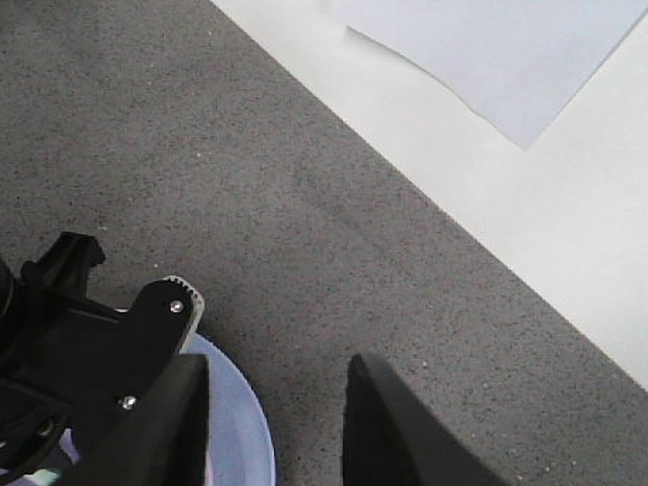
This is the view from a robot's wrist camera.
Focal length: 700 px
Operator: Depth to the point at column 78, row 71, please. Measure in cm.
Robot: About 65.9 cm
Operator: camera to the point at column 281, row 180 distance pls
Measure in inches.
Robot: About 25.5 in
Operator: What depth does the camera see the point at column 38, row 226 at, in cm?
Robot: About 55.2 cm
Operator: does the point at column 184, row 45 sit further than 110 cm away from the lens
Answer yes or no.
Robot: No
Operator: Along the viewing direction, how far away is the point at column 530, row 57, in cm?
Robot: About 53.4 cm
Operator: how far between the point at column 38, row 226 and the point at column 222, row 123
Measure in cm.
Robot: About 20.3 cm
